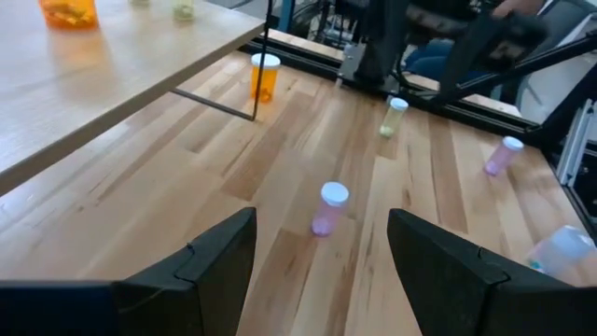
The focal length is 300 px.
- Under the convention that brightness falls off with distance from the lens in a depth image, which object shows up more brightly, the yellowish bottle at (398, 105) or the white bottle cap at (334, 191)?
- the white bottle cap
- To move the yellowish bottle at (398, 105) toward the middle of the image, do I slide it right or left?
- left
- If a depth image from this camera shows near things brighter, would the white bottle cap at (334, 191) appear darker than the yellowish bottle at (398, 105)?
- no
